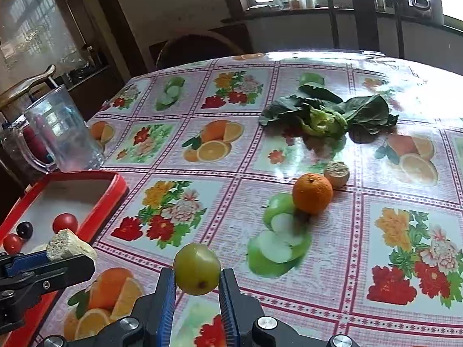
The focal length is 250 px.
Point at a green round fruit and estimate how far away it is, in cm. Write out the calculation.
Position in the image: (198, 269)
Edges: (192, 243), (202, 294)
Size in the image = √((202 − 192)² + (294 − 243)²) = 52 px
Real size ≈ 2.7 cm
Distance from the camera = focal length × real size / size in the image = 250 × 2.7 / 52 = 13.0 cm
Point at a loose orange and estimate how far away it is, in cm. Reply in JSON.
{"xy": [312, 193], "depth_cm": 18.5}
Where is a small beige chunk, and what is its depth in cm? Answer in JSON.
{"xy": [337, 173], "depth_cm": 19.9}
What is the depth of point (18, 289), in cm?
10.8
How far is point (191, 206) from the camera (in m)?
0.25
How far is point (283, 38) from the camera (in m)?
1.16
